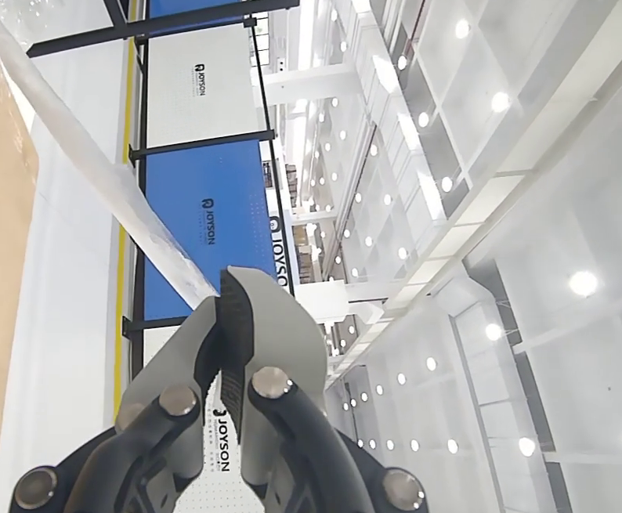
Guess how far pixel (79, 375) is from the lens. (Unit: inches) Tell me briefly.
The z-distance from the camera to pixel (79, 375) is 64 in.
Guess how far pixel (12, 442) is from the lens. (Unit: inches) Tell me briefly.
The z-distance from the camera to pixel (12, 442) is 44 in.
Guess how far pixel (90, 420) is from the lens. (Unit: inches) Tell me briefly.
The z-distance from the camera to pixel (90, 420) is 66 in.
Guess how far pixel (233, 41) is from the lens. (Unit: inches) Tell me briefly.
The z-distance from the camera to pixel (233, 41) is 103 in.
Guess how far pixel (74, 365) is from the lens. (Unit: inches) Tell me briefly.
The z-distance from the camera to pixel (74, 365) is 63 in.
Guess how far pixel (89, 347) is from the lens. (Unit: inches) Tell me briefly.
The z-distance from the camera to pixel (89, 347) is 69 in.
